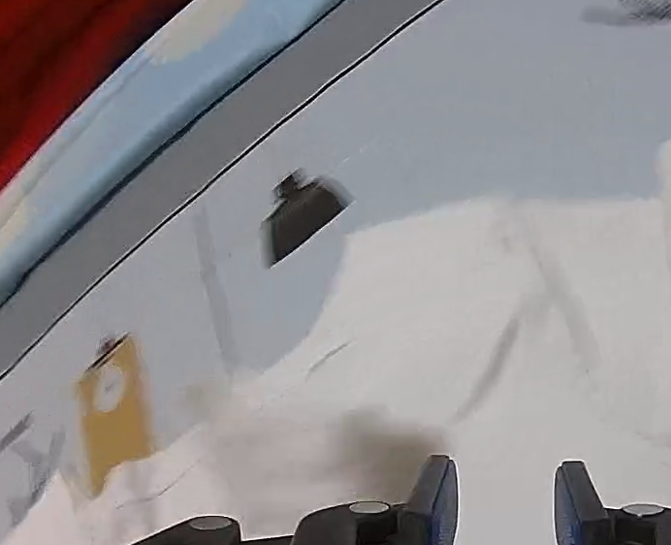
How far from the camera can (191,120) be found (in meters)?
0.587

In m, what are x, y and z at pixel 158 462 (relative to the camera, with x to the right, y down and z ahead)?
(-0.103, 0.104, 0.393)

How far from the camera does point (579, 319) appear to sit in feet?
0.920

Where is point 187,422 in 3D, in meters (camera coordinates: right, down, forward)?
(-0.084, 0.081, 0.394)

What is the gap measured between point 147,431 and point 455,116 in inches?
9.90

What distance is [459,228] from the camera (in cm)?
34.6

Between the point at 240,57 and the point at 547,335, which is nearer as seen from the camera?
the point at 547,335

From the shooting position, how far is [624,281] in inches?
10.88

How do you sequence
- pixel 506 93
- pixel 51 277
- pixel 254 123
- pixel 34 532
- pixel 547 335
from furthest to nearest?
pixel 51 277, pixel 254 123, pixel 34 532, pixel 506 93, pixel 547 335

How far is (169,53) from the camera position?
0.645 metres

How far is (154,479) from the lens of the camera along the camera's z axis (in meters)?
0.386

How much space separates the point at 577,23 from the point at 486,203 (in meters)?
0.127

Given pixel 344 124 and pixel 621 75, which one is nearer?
pixel 621 75

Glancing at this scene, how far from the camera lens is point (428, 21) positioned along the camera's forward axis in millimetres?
462

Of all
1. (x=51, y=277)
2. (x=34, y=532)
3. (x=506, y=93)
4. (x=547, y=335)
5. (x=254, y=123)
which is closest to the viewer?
(x=547, y=335)

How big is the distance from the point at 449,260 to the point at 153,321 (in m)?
0.217

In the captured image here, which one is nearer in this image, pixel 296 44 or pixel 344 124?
pixel 344 124

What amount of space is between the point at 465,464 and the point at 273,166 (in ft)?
0.858

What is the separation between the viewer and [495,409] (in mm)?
282

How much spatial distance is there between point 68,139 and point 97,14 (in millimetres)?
138

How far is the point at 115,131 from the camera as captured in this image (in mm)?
628

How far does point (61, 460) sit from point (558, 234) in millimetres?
348

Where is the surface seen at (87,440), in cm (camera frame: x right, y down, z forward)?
(-16.4, 10.4, 44.4)
